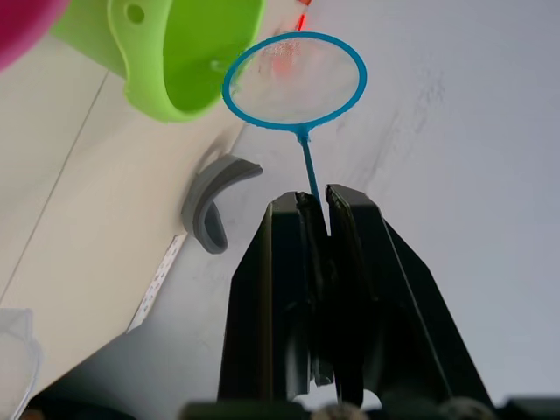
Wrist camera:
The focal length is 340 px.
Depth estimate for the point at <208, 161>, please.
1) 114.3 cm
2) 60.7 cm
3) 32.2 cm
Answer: 2
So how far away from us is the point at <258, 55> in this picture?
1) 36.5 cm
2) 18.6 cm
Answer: 2
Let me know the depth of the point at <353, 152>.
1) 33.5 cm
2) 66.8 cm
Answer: 2
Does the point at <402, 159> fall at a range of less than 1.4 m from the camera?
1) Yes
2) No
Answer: 1
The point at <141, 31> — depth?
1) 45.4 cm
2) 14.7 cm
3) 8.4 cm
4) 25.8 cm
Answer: 2
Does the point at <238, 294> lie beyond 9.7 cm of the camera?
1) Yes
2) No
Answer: 2
